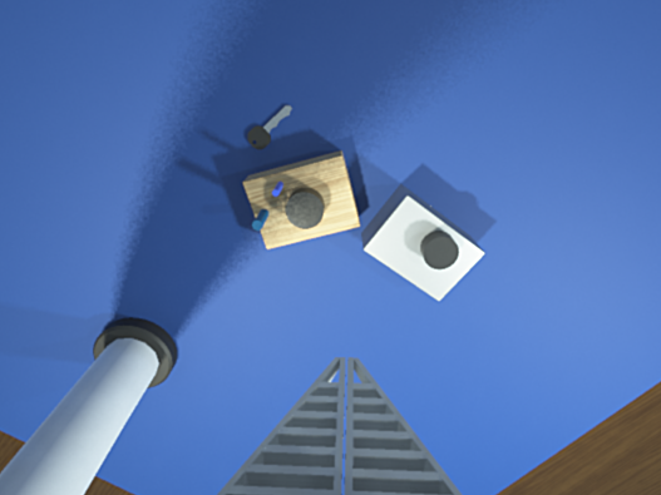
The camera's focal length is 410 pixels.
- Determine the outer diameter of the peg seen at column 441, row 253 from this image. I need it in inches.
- 1.3 in.
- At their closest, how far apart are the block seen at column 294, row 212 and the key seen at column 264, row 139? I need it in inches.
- 0.8 in.
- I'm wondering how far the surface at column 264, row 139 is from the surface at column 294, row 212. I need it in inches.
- 3.1 in.
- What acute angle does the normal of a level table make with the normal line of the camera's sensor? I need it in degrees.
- 22 deg.
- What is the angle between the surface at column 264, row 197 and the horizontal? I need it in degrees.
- 0 deg.
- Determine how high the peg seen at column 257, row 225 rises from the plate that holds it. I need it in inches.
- 1.4 in.
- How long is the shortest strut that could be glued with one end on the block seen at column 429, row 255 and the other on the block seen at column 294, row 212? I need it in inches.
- 0.5 in.
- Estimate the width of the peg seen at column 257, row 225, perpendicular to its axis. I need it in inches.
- 0.4 in.
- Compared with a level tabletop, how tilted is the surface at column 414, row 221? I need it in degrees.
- 0 deg.
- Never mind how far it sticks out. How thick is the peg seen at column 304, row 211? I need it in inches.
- 1.4 in.
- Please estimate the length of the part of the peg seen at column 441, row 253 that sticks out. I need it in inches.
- 0.7 in.
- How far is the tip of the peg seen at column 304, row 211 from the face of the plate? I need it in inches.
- 0.7 in.
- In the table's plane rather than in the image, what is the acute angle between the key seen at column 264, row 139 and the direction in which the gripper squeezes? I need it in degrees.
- 42 deg.
